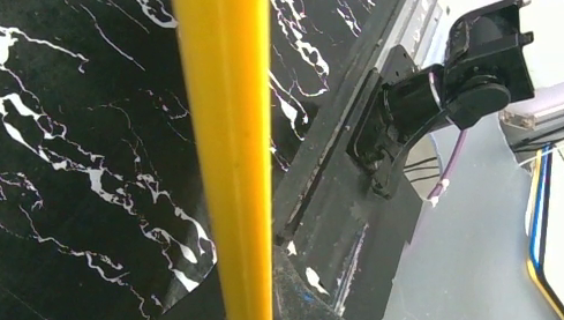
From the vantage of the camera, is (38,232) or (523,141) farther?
(523,141)

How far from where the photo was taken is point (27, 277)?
234 mm

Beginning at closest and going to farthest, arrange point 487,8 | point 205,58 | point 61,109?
point 205,58 < point 61,109 < point 487,8

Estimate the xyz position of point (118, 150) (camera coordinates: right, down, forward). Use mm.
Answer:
(-97, -5, 293)

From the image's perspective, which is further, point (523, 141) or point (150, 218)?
point (523, 141)

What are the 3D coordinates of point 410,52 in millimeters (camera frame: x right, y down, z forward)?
(154, -128, 617)

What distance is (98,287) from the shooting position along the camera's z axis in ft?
0.847

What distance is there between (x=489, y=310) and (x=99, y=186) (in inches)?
19.16

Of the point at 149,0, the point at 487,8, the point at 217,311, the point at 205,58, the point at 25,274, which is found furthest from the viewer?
the point at 487,8

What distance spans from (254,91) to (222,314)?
2.17 inches

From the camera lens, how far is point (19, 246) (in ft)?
0.775

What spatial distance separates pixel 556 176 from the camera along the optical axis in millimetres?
855

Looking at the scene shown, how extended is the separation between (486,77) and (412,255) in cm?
17.9

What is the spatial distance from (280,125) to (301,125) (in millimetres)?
27

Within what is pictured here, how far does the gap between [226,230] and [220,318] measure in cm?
3.6

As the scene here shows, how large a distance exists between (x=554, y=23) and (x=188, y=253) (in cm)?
33.7

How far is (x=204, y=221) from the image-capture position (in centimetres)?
32.3

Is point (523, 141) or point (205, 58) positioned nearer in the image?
point (205, 58)

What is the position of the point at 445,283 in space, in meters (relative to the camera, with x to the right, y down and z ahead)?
(0.172, 0.130, 0.523)

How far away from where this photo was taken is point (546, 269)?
706 mm

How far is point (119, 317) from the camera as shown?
262 millimetres

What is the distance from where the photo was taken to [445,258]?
21.20 inches

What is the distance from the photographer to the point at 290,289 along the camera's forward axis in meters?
0.104
